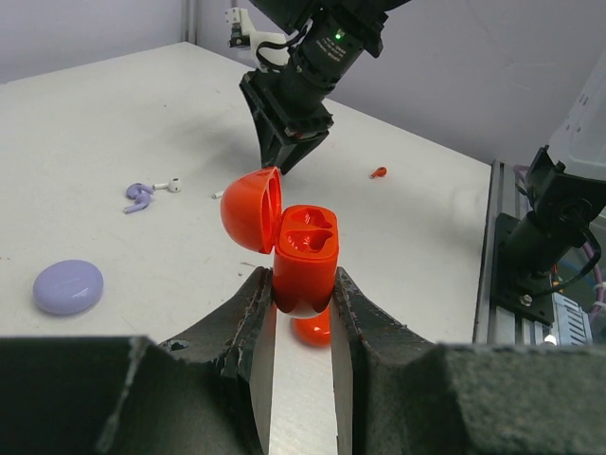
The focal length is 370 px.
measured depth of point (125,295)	320 mm.
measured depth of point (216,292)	344 mm.
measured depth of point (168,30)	794 mm.
